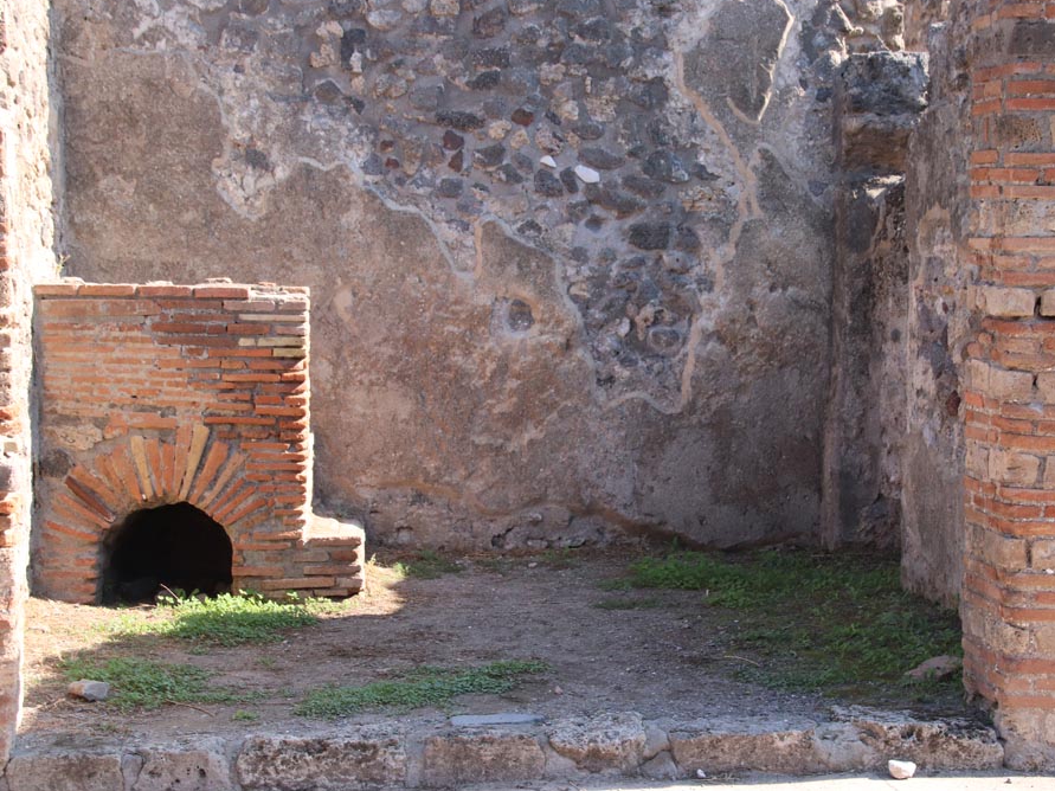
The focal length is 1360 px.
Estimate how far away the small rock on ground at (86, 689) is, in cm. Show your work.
Edges: (67, 688), (109, 692)
True size: about 14.6 cm
Size in pixels = sqrt((109 - 67)^2 + (692 - 688)^2) = 42 px
Distance from the camera = focal length * true size / size in pixels = 1360 * 14.6 / 42 = 472.8 cm
